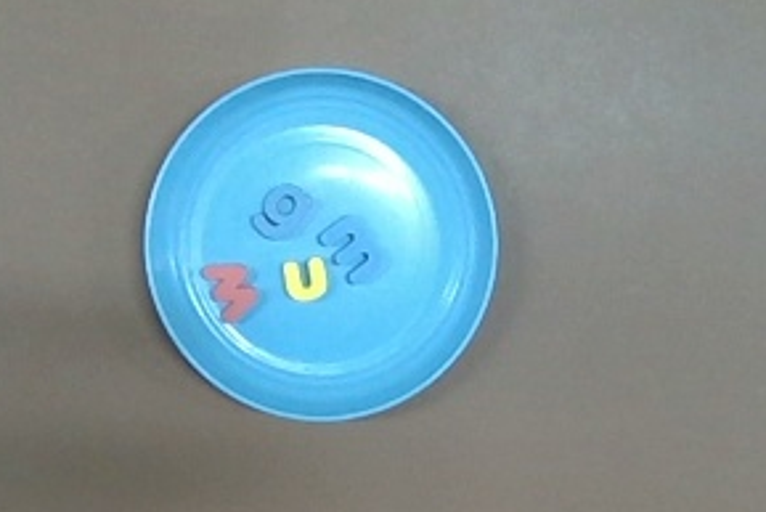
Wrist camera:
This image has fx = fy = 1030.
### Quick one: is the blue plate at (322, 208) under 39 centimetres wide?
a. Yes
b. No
a. Yes

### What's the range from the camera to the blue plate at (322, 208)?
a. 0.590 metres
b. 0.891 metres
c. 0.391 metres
a. 0.590 metres

